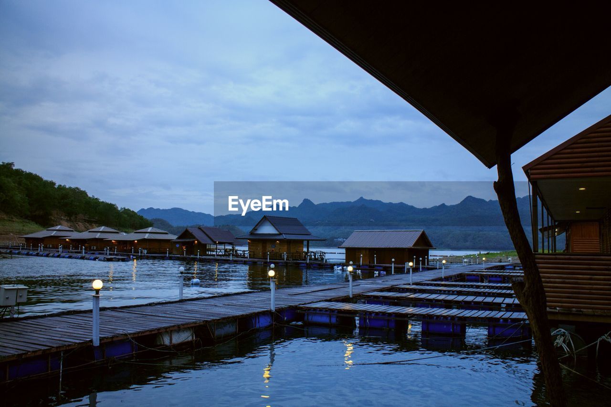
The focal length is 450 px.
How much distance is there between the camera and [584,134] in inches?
445

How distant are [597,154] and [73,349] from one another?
517 inches

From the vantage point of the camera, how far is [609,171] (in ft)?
35.6

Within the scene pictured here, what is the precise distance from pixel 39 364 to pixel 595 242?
30250mm

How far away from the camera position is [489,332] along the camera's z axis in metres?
14.9

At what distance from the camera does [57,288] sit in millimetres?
26656

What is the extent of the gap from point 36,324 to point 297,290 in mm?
12669

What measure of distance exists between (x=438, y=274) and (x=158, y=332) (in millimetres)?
26780

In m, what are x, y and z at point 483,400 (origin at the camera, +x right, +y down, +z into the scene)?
(3.71, 4.09, 9.30)

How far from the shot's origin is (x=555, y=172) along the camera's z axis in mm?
11438

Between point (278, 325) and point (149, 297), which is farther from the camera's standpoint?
point (149, 297)

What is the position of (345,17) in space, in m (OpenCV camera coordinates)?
(0.33, -1.54, 3.69)

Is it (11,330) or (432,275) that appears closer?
(11,330)

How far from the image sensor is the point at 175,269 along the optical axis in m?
45.4

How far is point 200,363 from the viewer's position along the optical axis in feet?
37.8

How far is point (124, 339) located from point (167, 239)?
201ft

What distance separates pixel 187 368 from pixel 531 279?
29.5ft

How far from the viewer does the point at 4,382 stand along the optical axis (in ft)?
27.7

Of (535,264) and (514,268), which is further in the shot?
(514,268)

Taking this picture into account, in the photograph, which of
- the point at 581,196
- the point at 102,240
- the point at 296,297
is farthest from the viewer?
the point at 102,240

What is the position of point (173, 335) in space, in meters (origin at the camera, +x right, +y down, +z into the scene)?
(-3.66, 3.66, 12.39)

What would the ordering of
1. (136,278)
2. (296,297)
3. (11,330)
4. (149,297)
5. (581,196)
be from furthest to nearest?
(136,278) → (149,297) → (296,297) → (581,196) → (11,330)

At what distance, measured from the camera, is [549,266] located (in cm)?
1116
